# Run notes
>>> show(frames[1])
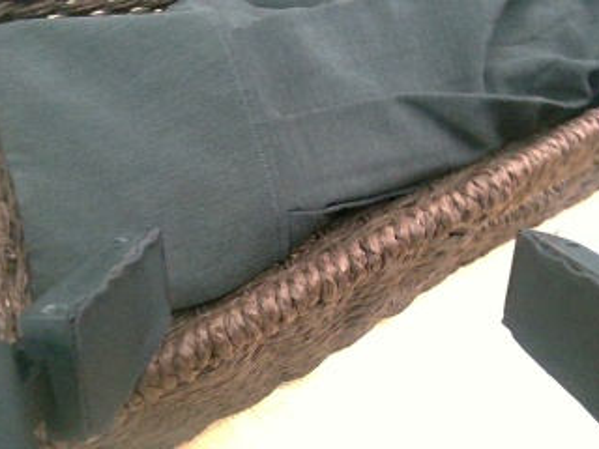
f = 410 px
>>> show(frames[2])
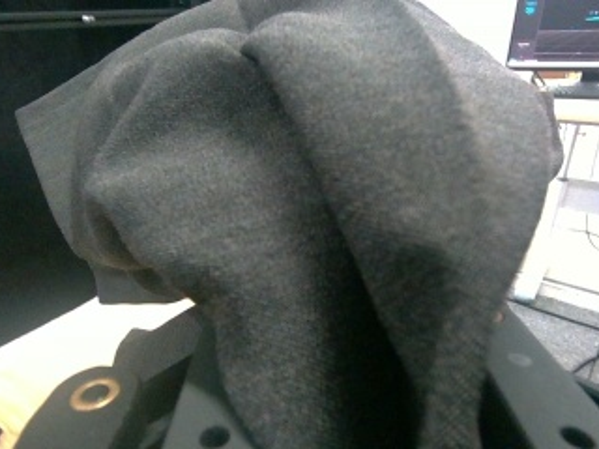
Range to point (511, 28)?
152.1 centimetres from the camera.
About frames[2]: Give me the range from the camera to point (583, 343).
About 137.9 centimetres.
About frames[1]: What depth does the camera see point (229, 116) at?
Depth: 19.1 centimetres.
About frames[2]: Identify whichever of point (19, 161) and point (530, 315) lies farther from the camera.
Probably point (530, 315).
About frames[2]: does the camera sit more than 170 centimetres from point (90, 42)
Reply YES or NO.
NO
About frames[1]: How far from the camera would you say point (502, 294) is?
About 21.1 centimetres from the camera.
